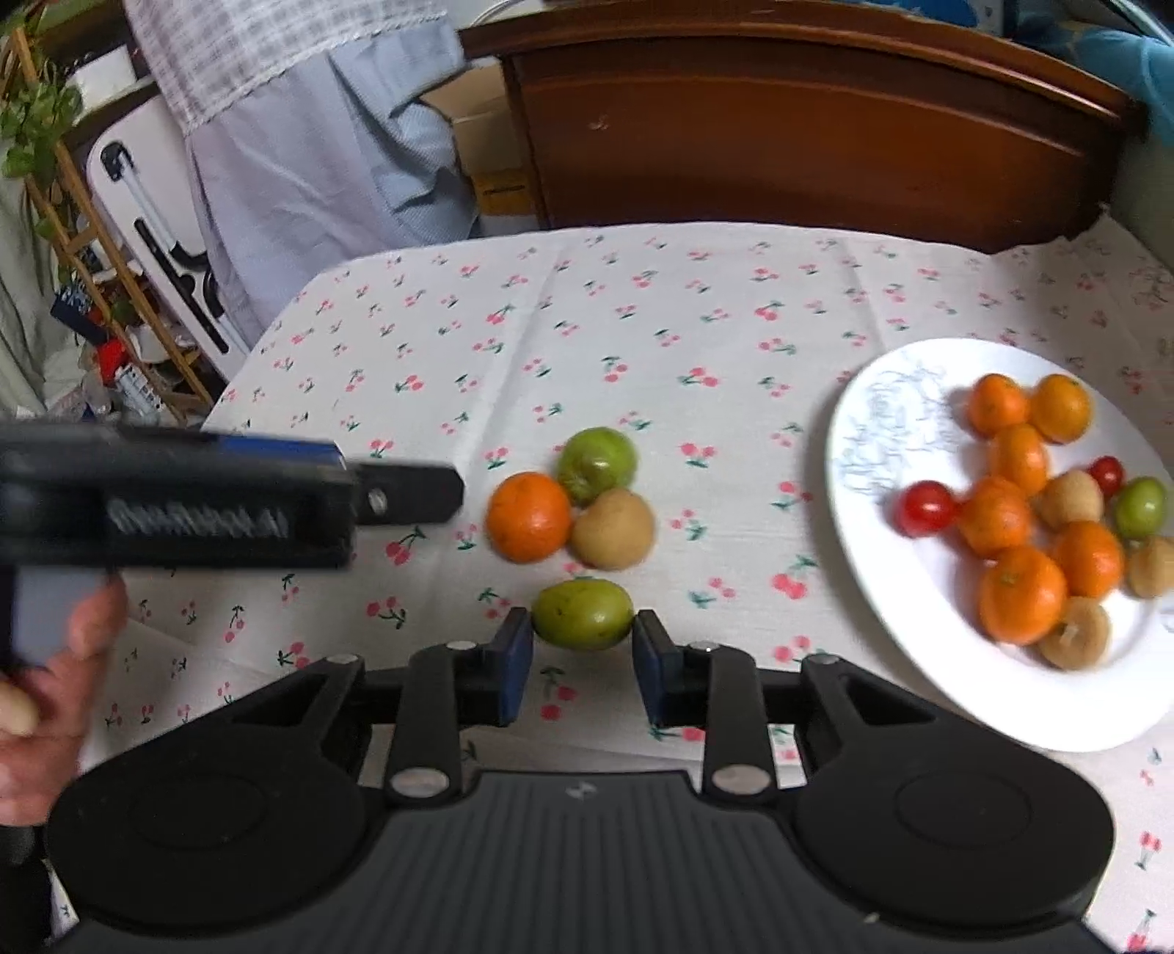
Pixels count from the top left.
Stitching this image onto the left end of a panorama, would the white plate seen at (903, 412) sit nearer the stitch line than the far edge? Yes
Which is safer from a crop that removes the top part of the photo, the green fruit seen at (584, 613) or the green apple? The green fruit
